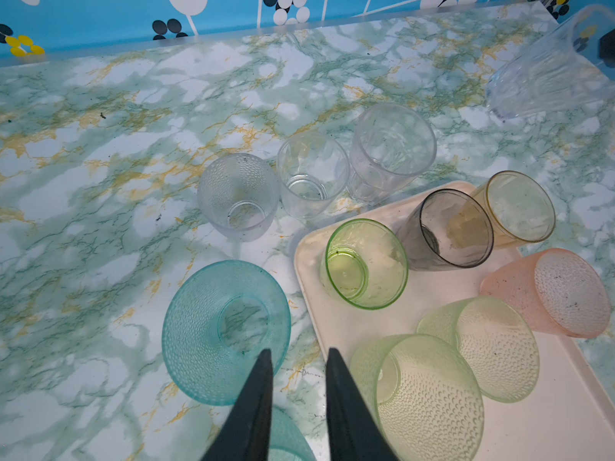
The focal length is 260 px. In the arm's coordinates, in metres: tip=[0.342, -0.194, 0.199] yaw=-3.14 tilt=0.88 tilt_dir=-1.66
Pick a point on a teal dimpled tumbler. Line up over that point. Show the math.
Teal dimpled tumbler: at (226, 319)
Where the gripper would land: (281, 350)
Offset right in the picture: about -0.050 m
Offset up in the picture: about 0.022 m
Picture right, in the arm's axes = (cos(yaw), sin(yaw)) = (cos(-3.14), sin(-3.14)) = (-1.000, -0.002)
Picture up, in the arm's axes = (-sin(yaw), cos(yaw)) = (0.002, -1.000)
Move = offset right * picture right + offset up * picture up = -0.050 * (-1.000, -0.002) + 0.022 * (0.002, -1.000) = (0.050, -0.022) m
New position = tip + move = (0.342, -0.194) + (0.050, -0.022) = (0.392, -0.216) m
Length of the move = sqrt(0.050^2 + (-0.022)^2) = 0.055 m
Lined up to begin with (within 0.02 m)? 0.055 >= 0.02, so no
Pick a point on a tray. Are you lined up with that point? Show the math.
Tray: at (565, 423)
Where the gripper would land: (281, 350)
Offset right in the picture: about 0.301 m
Offset up in the picture: about -0.074 m
Picture right, in the arm's axes = (cos(yaw), sin(yaw)) = (cos(-3.14), sin(-3.14)) = (-1.000, -0.002)
Picture up, in the arm's axes = (-sin(yaw), cos(yaw)) = (0.002, -1.000)
Move = offset right * picture right + offset up * picture up = 0.301 * (-1.000, -0.002) + (-0.074) * (0.002, -1.000) = (-0.301, 0.073) m
New position = tip + move = (0.342, -0.194) + (-0.301, 0.073) = (0.041, -0.121) m
Length of the move = sqrt((-0.301)^2 + 0.073^2) = 0.310 m
Lined up (within 0.02 m)? 0.310 >= 0.02, so no
